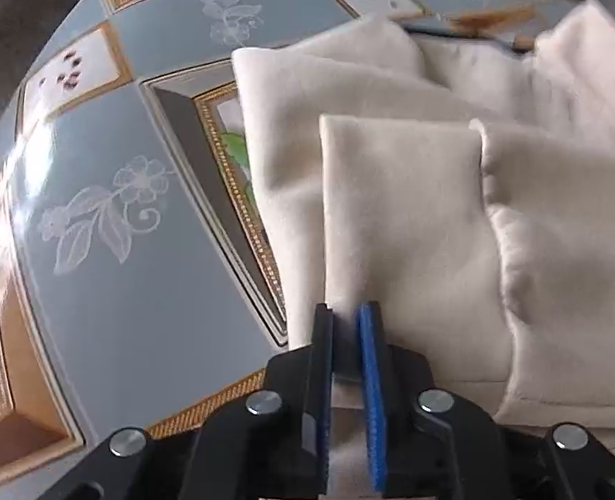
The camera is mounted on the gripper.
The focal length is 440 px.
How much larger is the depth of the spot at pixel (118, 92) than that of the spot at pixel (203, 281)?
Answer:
2.9 centimeters farther.
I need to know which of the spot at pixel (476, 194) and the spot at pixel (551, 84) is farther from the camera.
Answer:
The spot at pixel (551, 84).
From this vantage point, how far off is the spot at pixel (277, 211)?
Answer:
It's roughly 15.7 centimeters from the lens.
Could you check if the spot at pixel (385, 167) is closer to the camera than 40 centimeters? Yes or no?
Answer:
Yes.
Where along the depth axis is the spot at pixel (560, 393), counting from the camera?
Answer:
Maybe 13.1 centimeters.
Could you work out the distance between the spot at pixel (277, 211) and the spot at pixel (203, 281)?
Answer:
It's about 3.7 centimeters.
